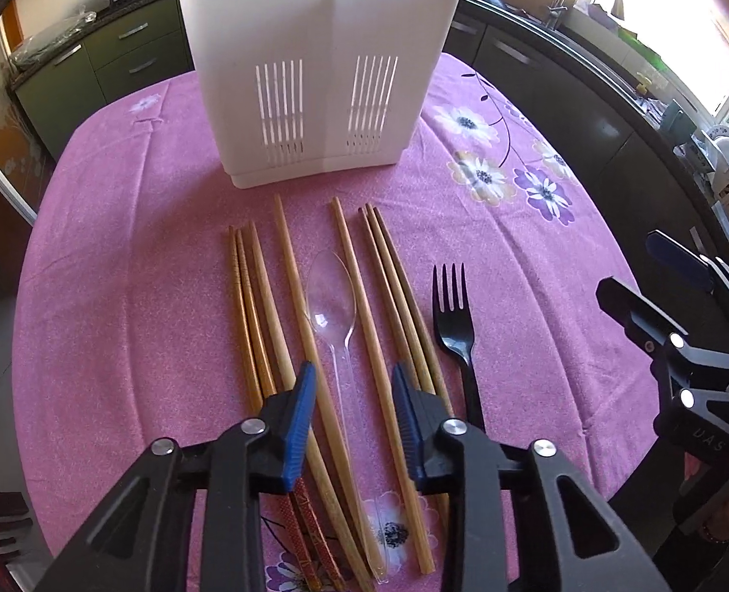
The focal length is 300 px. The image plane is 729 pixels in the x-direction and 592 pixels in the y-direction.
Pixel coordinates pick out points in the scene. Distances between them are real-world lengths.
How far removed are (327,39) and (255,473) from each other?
0.572ft

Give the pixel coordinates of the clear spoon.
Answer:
(330, 309)

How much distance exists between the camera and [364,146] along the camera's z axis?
190 mm

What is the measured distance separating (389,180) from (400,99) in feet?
0.215

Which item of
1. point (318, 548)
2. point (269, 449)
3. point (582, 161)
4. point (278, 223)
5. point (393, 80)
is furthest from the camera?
point (582, 161)

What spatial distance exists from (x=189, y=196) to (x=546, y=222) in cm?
28.8

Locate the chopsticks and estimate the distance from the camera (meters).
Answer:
[257, 319], 0.156 meters

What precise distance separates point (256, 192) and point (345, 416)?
0.156m

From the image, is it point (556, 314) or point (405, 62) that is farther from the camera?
point (556, 314)

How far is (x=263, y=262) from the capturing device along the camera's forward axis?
0.169 metres

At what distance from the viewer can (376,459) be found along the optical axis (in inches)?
5.45

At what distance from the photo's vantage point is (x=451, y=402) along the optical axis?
6.10 inches

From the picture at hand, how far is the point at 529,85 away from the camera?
1.571 feet

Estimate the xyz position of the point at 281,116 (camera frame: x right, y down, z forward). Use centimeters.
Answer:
(-4.6, -10.2, 14.4)

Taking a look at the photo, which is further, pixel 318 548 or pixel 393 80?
pixel 393 80

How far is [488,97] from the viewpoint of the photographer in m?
0.302

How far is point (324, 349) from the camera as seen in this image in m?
0.157

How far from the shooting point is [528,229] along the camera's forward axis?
8.44 inches

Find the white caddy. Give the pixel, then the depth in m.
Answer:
(320, 74), 0.126 m

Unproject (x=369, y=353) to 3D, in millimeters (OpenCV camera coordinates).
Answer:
(3, 31, 158)
